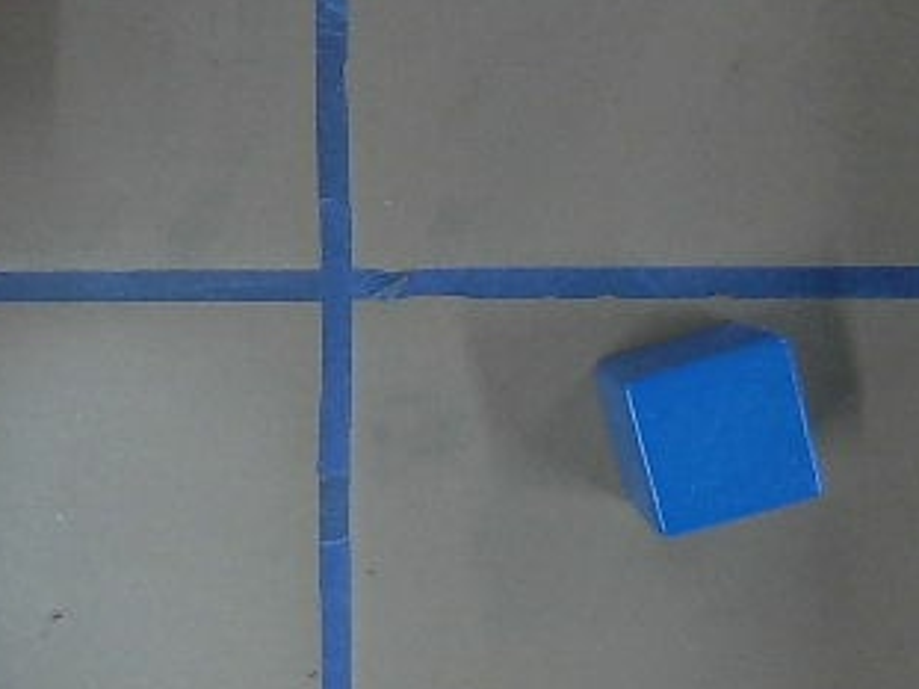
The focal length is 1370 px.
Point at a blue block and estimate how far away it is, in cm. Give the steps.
Pixel: (707, 418)
Endpoints: (618, 452), (801, 404)
Size in the image = sqrt((801 - 618)**2 + (452 - 404)**2) = 189 px
Real size ~ 5.4 cm
Depth = focal length * real size / size in the image = 1370 * 5.4 / 189 = 39.1 cm
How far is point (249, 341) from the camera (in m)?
0.44
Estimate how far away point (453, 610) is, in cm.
45.7
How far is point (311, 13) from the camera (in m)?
0.42
